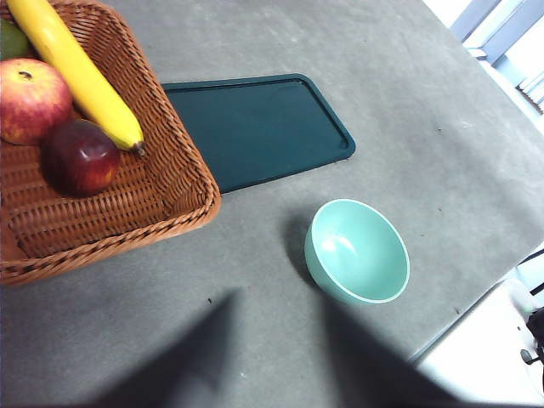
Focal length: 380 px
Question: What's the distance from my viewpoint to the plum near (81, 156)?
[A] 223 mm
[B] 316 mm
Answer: [B]

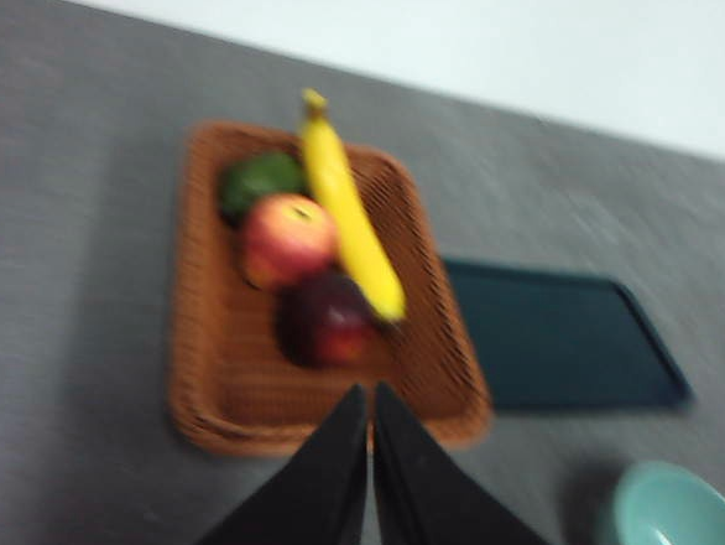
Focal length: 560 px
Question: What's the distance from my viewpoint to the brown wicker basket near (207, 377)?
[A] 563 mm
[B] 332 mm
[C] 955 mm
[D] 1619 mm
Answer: [B]

